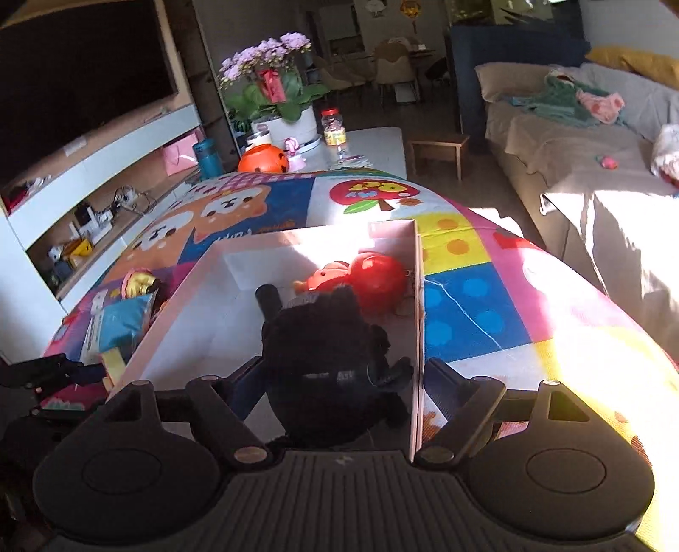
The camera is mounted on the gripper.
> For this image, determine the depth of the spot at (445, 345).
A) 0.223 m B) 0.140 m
A
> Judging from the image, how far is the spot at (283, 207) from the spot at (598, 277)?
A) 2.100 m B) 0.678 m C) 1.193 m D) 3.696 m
B
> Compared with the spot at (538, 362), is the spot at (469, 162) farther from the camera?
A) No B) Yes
B
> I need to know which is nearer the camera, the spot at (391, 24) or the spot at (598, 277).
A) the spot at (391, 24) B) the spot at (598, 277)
B
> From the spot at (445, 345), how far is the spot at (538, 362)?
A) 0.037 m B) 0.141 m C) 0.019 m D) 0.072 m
D
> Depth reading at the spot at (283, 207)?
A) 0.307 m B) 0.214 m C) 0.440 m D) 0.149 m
C
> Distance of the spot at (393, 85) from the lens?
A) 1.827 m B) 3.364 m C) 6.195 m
B
